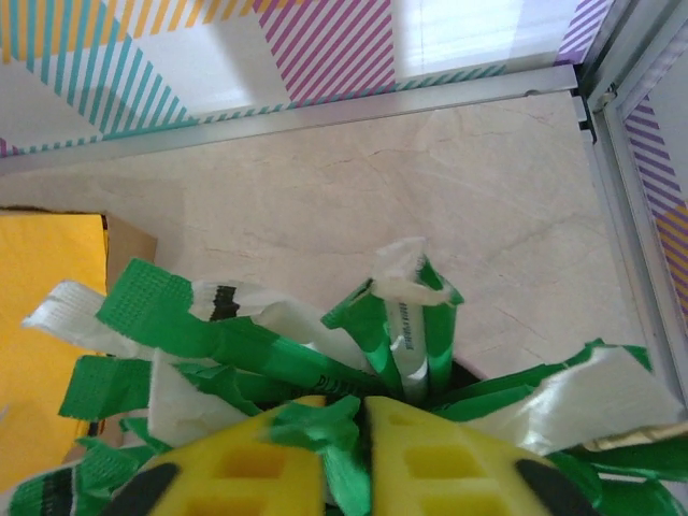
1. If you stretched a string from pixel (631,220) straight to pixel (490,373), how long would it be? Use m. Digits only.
0.157
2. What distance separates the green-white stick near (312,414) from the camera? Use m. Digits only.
0.077
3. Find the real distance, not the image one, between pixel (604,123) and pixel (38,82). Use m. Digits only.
0.439
